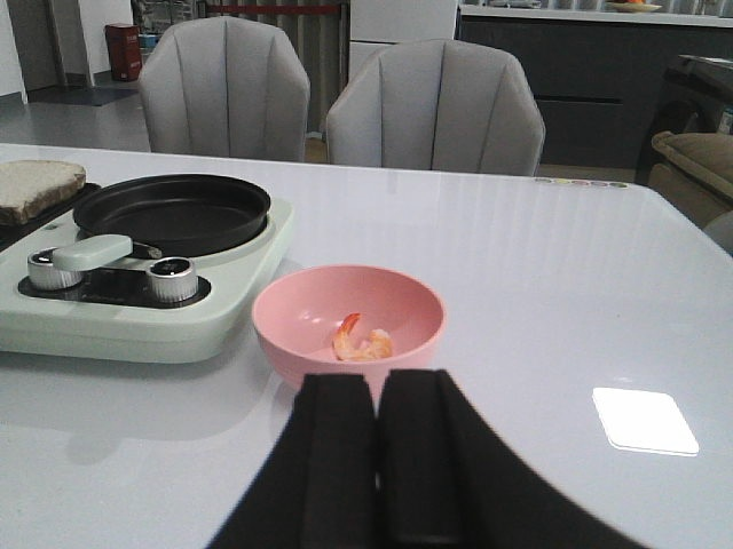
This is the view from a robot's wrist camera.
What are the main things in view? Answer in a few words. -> Table, bowl, shrimp, pan, stove, bread, chairs
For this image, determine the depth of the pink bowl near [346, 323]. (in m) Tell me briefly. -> 0.432 m from the camera.
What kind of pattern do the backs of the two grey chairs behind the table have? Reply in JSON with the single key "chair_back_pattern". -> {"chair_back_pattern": "vertical seams or channels"}
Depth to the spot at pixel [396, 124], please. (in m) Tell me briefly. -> 1.314 m.
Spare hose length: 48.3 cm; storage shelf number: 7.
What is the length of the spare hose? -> The spare hose is 48.3 cm long.
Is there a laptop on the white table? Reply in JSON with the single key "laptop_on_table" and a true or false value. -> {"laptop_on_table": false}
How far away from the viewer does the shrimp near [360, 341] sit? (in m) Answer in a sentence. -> It's about 0.425 m away.
